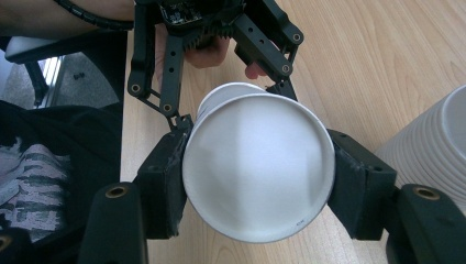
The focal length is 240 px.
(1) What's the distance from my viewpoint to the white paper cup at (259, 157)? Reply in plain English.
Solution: Relative to the camera, the white paper cup at (259, 157) sits at a depth of 3.4 inches.
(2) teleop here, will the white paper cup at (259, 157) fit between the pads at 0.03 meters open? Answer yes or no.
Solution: No
